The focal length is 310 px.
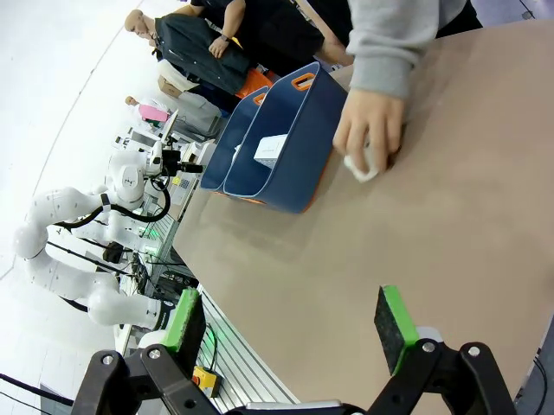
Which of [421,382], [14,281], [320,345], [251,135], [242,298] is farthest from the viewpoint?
[14,281]

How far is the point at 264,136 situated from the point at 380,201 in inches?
14.00

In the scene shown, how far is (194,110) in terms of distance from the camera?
15.631ft

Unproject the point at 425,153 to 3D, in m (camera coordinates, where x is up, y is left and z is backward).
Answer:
(0.079, -0.194, -0.375)

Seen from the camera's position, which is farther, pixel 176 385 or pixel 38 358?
pixel 38 358

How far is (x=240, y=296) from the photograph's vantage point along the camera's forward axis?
60.5 centimetres

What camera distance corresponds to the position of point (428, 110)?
1.291ft

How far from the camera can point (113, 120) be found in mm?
4421

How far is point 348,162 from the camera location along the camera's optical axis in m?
0.433

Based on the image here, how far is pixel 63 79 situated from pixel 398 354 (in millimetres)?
5576

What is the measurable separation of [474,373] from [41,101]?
5.666 meters

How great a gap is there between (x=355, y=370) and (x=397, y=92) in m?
0.357

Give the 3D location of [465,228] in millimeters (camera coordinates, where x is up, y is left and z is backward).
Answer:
(-16, -200, -293)

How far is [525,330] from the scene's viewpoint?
7.84 inches

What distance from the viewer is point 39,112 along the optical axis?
381.6 centimetres

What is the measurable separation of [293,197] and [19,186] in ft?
18.105

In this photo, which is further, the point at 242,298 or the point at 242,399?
the point at 242,399

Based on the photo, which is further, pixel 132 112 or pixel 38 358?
pixel 132 112

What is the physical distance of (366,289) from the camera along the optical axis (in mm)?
374

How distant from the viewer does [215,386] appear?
0.804 metres

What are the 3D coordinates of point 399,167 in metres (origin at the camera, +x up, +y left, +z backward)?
(0.064, -0.167, -0.405)

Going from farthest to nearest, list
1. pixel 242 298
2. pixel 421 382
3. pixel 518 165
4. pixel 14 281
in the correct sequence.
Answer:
pixel 14 281, pixel 242 298, pixel 518 165, pixel 421 382

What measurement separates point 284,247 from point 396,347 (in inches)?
17.45
